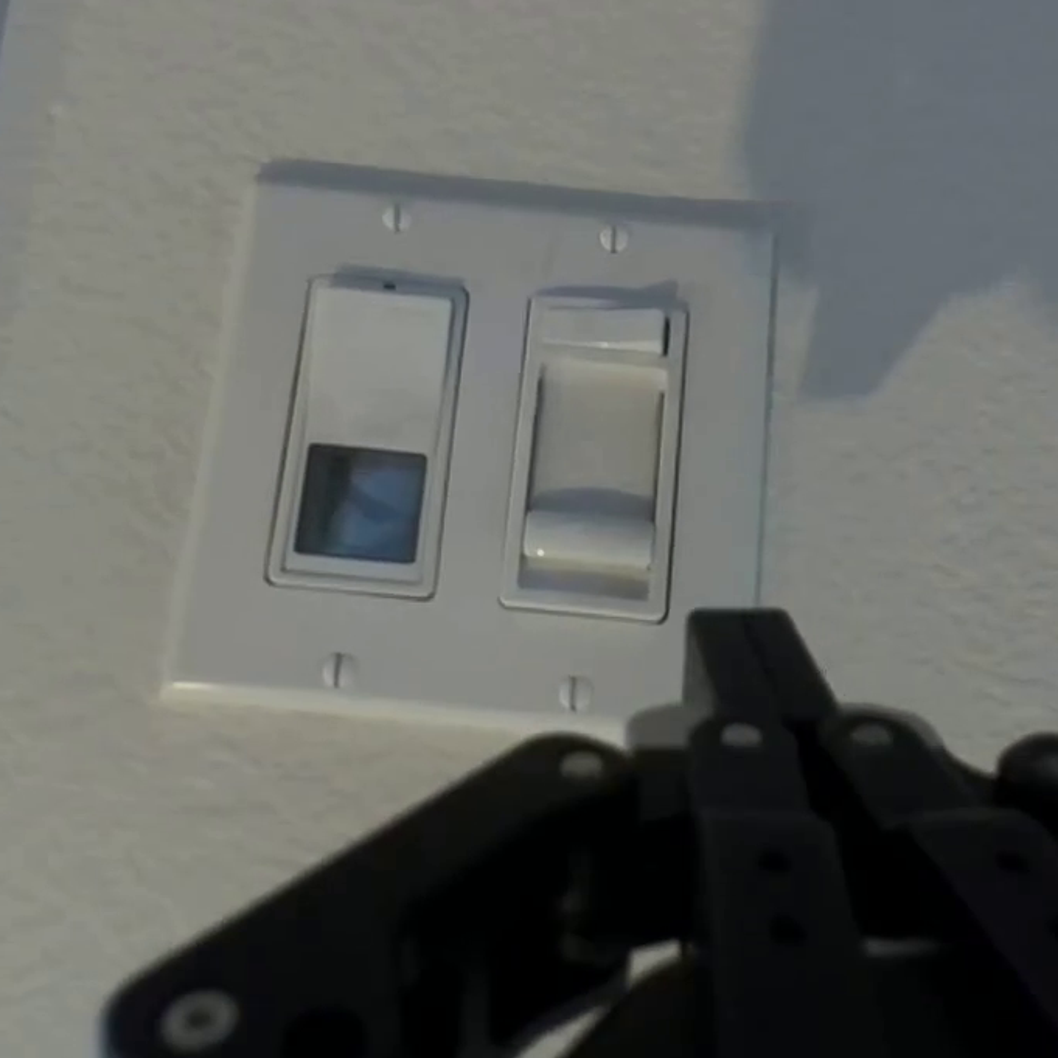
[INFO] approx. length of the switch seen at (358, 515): 6.4 centimeters
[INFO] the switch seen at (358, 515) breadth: 3.2 centimeters
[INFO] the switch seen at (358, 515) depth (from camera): 22.4 centimeters
